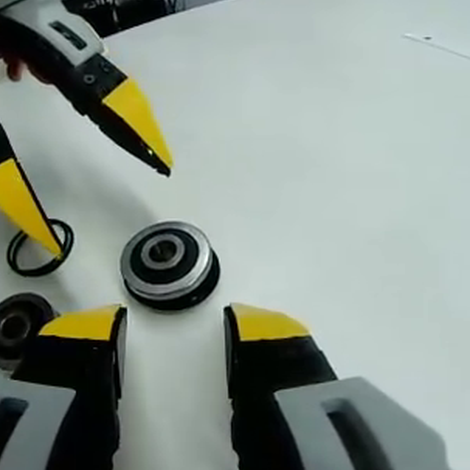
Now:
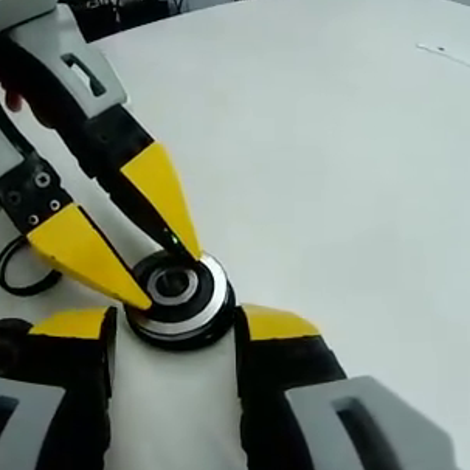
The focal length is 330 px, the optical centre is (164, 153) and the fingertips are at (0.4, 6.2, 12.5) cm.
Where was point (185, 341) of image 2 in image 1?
[173, 301]
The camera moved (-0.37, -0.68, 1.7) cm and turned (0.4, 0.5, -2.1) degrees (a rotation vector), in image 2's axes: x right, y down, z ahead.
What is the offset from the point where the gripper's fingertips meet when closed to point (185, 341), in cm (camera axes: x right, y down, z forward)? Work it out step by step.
In image 1: (173, 301)
Lens distortion: too large to triangulate
Estimated depth: about 10.8 cm
Right of the camera: about 0.8 cm
Down from the camera: about 7.0 cm
From the fingertips = (right, down, depth) - fingertips = (0.8, 7.0, 10.8) - (0.4, 6.2, 12.5) = (0.4, 0.8, -1.7) cm
Between the fingers? yes
